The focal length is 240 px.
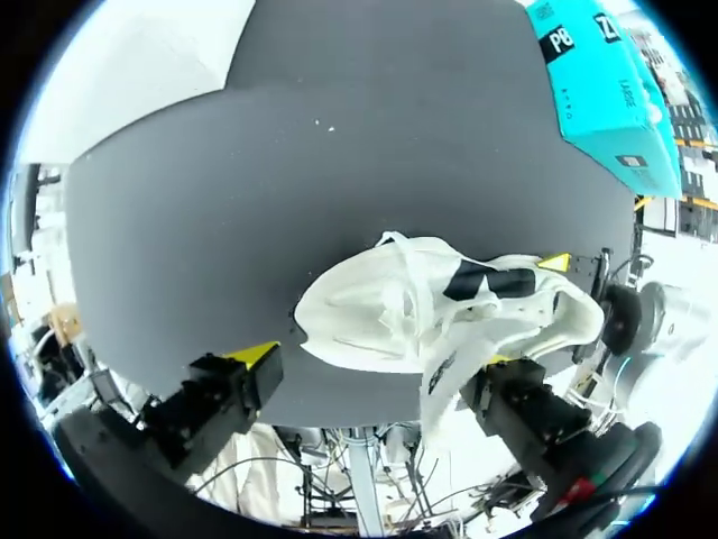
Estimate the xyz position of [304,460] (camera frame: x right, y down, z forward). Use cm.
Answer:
(-27.5, 90.7, 78.6)

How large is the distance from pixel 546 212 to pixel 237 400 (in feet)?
1.099

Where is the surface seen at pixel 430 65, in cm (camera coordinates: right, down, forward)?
(6.8, -20.3, 17.1)

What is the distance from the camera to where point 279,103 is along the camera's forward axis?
0.554 feet

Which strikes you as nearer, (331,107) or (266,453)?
(331,107)

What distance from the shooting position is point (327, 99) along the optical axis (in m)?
0.173

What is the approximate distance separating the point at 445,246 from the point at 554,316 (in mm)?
160

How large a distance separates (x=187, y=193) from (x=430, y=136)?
9.45 inches

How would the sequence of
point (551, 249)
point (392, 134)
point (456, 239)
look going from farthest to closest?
point (551, 249) → point (456, 239) → point (392, 134)

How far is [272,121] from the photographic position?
17.3 cm

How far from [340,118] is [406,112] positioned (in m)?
0.061

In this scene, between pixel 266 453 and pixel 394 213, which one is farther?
pixel 266 453

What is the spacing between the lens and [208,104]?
6.17 inches

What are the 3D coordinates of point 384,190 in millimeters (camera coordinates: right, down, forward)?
(18, -65, 200)

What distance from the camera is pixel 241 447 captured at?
820 mm

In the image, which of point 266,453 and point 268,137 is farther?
point 266,453

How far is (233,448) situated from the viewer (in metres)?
0.786

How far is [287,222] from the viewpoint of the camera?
0.647 ft

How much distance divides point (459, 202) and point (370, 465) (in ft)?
3.380

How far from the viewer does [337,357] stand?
0.165 meters

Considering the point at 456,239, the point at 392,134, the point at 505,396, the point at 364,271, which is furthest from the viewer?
the point at 456,239

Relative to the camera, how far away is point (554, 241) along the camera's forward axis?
23.6 centimetres

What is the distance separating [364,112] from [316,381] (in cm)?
27.9
